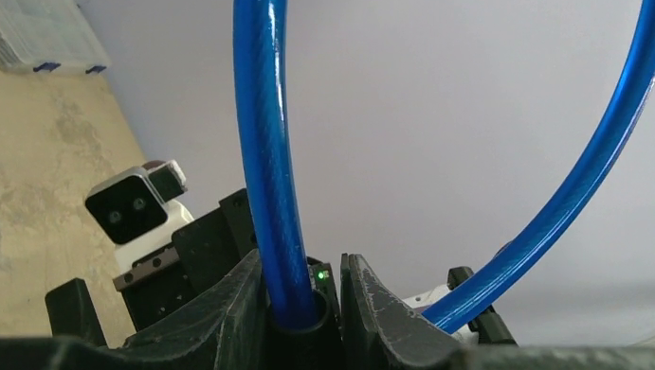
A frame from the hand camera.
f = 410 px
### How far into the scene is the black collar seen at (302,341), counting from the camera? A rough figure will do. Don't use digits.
Eleven centimetres.

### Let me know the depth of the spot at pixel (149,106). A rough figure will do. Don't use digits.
Seventy-eight centimetres.

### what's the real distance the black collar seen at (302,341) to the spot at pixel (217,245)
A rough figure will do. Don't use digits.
Sixteen centimetres.

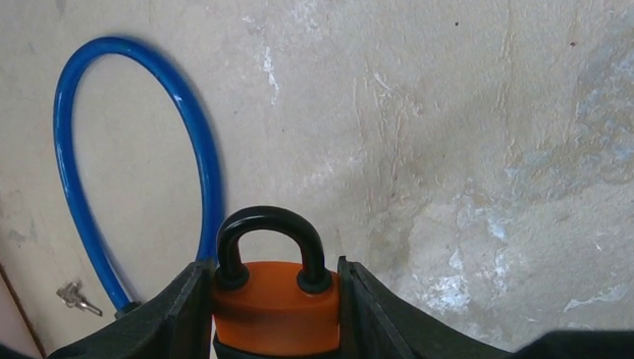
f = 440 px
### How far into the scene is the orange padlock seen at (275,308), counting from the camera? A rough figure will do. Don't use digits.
Fourteen centimetres.

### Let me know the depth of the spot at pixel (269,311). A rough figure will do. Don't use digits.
Fourteen centimetres.

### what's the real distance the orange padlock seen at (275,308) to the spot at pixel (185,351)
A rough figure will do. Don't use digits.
Four centimetres.

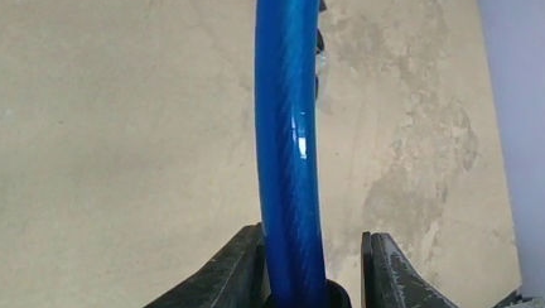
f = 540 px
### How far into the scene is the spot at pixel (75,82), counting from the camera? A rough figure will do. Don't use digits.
Thirty centimetres.

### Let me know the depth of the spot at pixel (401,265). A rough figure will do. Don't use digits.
Eleven centimetres.

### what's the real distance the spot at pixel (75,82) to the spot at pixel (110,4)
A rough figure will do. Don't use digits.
Five centimetres.

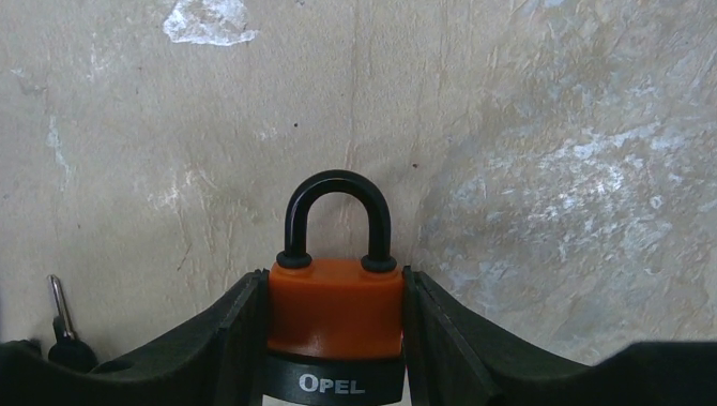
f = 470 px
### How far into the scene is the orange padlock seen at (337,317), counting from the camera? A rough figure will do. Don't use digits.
Fourteen centimetres.

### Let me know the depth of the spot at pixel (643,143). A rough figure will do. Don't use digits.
Fifteen centimetres.

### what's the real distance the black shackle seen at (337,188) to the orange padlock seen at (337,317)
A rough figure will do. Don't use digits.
Four centimetres.

